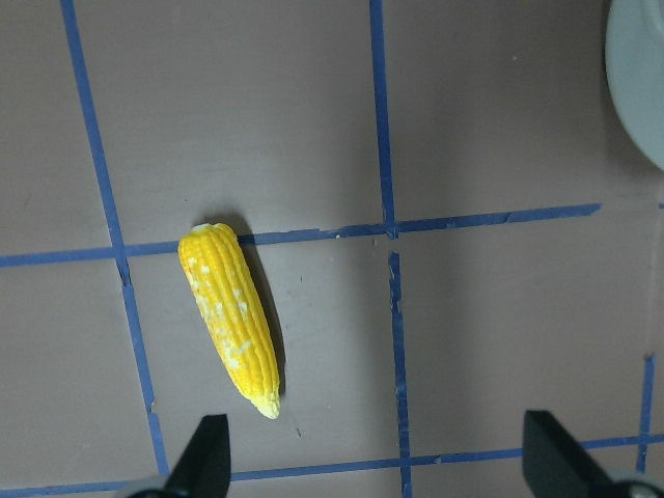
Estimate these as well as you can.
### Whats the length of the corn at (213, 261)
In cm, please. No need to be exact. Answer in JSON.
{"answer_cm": 17}

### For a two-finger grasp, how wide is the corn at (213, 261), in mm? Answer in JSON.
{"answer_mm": 43}

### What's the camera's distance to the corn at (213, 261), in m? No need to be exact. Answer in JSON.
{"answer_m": 0.35}

